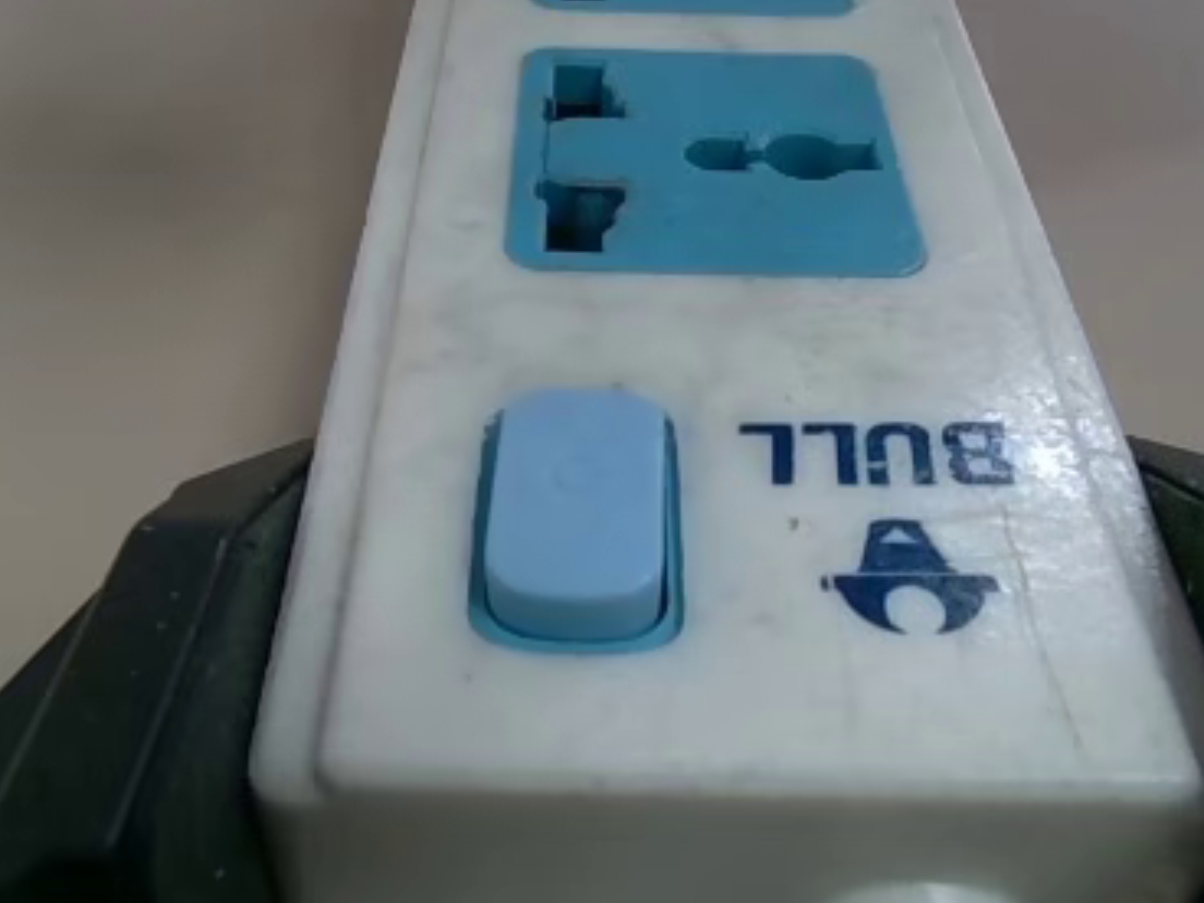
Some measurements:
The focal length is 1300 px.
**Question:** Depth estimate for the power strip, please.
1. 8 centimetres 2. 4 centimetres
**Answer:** 1.

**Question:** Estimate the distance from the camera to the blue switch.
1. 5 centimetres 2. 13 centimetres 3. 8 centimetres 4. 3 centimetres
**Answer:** 3.

